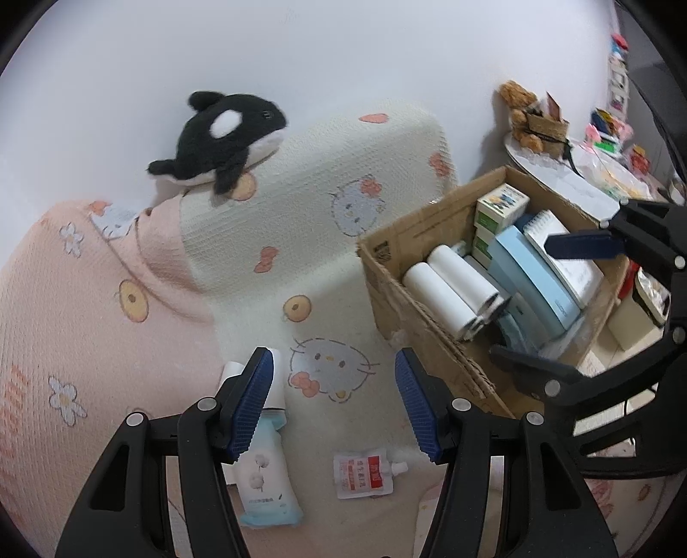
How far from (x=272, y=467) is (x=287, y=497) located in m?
0.05

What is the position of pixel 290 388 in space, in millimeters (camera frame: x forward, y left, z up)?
(387, 74, -161)

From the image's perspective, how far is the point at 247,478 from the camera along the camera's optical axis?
268 mm

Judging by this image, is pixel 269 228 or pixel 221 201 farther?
pixel 269 228

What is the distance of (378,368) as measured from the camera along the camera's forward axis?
379 millimetres

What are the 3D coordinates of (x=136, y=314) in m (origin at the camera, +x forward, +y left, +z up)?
(0.308, 0.300, -0.044)

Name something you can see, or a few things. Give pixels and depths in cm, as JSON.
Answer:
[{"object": "bed", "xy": [335, 258], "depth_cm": 50.3}]

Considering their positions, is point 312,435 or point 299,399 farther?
point 299,399

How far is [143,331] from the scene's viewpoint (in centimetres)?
30.9

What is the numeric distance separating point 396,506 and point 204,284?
1.509 feet

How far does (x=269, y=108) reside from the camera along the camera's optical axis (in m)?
0.30

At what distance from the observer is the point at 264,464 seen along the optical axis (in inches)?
11.01

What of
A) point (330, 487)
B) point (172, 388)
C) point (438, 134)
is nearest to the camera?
point (330, 487)

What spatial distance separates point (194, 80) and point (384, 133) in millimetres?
333

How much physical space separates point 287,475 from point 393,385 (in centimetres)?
19.9

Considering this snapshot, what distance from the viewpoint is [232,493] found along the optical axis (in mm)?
281

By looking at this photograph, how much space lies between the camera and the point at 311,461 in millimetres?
309

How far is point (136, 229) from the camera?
329 mm
